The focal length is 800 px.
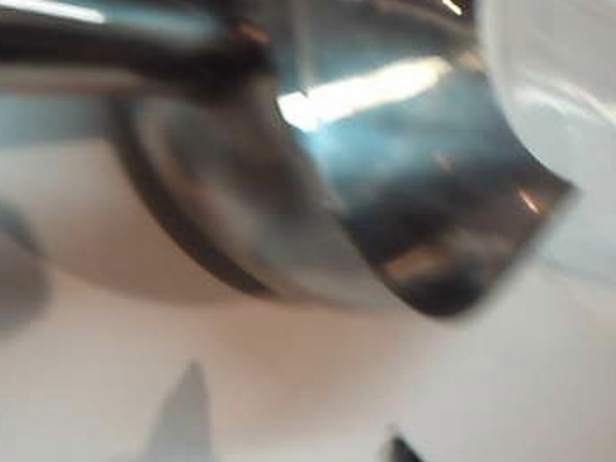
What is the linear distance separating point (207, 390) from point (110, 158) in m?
0.06

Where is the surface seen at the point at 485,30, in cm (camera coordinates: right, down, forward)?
(6.5, -7.3, 29.7)

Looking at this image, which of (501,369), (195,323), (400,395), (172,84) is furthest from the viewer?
(501,369)

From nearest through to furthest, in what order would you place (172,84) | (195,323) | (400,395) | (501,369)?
(172,84) < (195,323) < (400,395) < (501,369)

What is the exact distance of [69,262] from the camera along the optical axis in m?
0.17

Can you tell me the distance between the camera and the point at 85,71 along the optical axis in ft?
0.36

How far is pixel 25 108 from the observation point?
166 millimetres

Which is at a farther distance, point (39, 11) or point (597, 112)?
point (597, 112)

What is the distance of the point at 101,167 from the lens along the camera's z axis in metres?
0.18

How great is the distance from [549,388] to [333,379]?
10.2 cm

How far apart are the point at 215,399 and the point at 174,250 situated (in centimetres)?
3.6

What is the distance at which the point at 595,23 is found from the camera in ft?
1.19

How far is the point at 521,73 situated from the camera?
309mm

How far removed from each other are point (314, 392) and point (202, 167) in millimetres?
79

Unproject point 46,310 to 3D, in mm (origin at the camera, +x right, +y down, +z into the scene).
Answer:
(-53, 16, 163)

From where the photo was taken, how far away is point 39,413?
159 millimetres

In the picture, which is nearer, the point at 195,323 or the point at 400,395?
the point at 195,323

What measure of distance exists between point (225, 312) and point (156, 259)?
2.3 cm

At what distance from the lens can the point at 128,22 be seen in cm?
11.3

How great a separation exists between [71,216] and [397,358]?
107mm

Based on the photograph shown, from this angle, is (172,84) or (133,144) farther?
(133,144)

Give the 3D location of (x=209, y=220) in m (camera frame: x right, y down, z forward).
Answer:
(-0.021, -0.002, 0.169)

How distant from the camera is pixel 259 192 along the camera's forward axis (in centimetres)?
15.6
